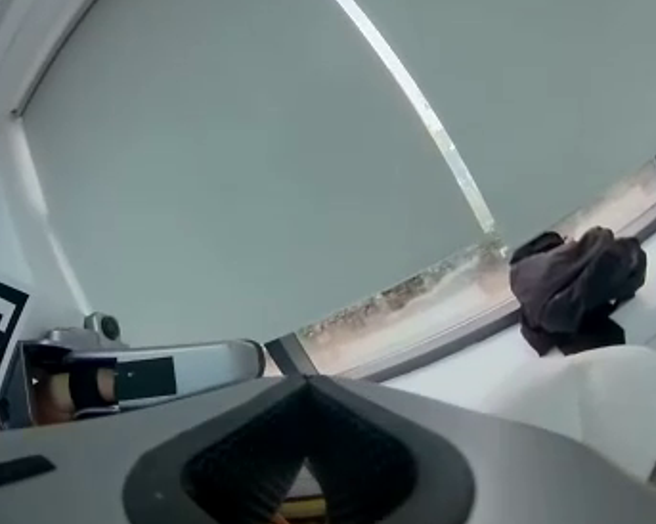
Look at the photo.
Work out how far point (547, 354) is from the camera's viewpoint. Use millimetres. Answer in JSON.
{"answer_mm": 691}
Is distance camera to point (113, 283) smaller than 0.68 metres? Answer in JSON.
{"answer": false}
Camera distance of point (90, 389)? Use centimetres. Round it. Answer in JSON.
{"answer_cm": 13}
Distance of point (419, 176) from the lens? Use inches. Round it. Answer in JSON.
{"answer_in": 31}
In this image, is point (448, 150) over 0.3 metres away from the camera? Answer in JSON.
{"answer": true}
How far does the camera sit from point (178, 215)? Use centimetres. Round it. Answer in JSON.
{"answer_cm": 97}
